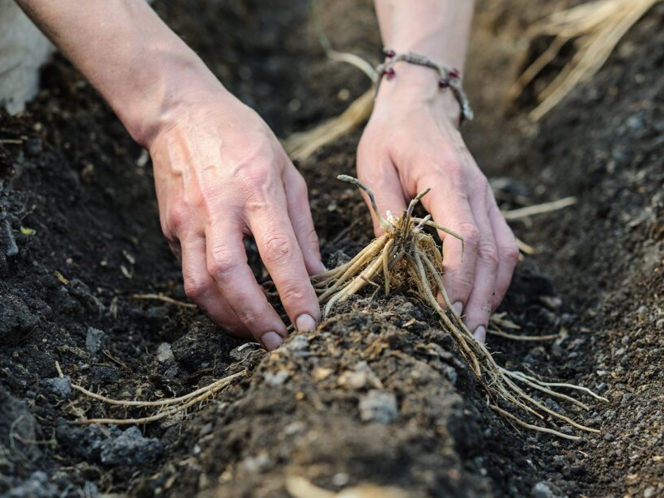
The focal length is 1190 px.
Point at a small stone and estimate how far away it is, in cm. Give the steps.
Position in the image: (130, 449)
Endpoints: (101, 453), (163, 445)
Size in the image = √((163 - 101)² + (453 - 445)²) = 63 px
Actual size ≈ 3.2 cm
Depth = focal length × actual size / size in the image = 1190 × 3.2 / 63 = 60.4 cm
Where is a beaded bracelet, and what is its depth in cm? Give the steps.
Position in the image: (441, 71)
Endpoints: (383, 54), (471, 108)
Size in the image = √((471 - 383)² + (108 - 54)²) = 103 px
Actual size ≈ 7.0 cm
Depth = focal length × actual size / size in the image = 1190 × 7.0 / 103 = 80.9 cm
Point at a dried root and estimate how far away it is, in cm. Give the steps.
Position in the image: (426, 283)
Endpoints: (338, 178), (577, 436)
Size in the image = √((577 - 338)² + (436 - 178)²) = 352 px
Actual size ≈ 19.7 cm
Depth = focal length × actual size / size in the image = 1190 × 19.7 / 352 = 66.6 cm
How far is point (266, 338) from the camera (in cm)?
65.0
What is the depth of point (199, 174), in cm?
67.4
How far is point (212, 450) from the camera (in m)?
0.569
